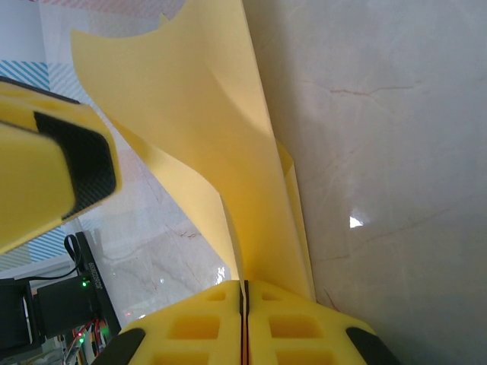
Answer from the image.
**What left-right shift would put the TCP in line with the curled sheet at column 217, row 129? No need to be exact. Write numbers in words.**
left: one centimetre

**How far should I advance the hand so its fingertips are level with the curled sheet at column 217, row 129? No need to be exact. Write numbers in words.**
three centimetres

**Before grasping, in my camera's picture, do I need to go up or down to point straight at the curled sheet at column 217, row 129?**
up

